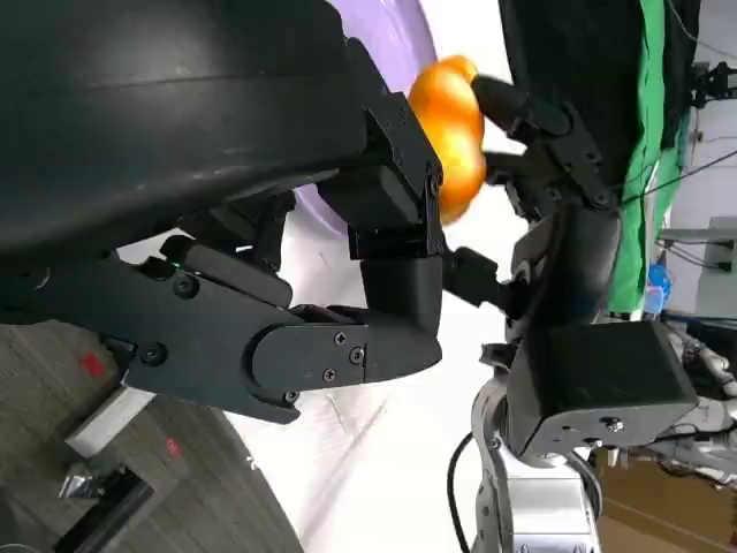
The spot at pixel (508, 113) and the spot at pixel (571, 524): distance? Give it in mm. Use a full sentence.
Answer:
From the spot at pixel (508, 113) to the spot at pixel (571, 524) it is 204 mm.
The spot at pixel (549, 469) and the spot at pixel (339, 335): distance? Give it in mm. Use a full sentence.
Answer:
From the spot at pixel (549, 469) to the spot at pixel (339, 335) it is 176 mm.
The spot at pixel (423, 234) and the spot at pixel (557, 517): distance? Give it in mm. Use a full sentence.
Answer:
From the spot at pixel (423, 234) to the spot at pixel (557, 517) it is 172 mm.
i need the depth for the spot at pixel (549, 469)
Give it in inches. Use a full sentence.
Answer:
The spot at pixel (549, 469) appears at a camera distance of 8.9 in.
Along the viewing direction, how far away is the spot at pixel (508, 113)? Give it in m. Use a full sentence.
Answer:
From the viewpoint of this photo, the spot at pixel (508, 113) is 0.222 m away.
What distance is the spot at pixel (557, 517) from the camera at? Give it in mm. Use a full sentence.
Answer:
In camera coordinates, the spot at pixel (557, 517) has a depth of 219 mm.
